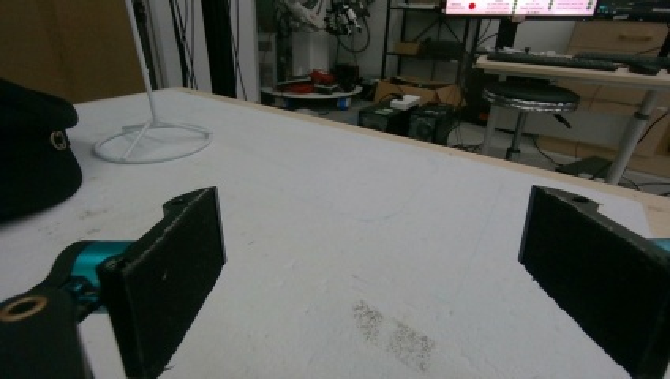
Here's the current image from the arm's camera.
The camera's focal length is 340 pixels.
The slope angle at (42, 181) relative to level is 76 degrees.
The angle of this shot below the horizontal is 27 degrees.
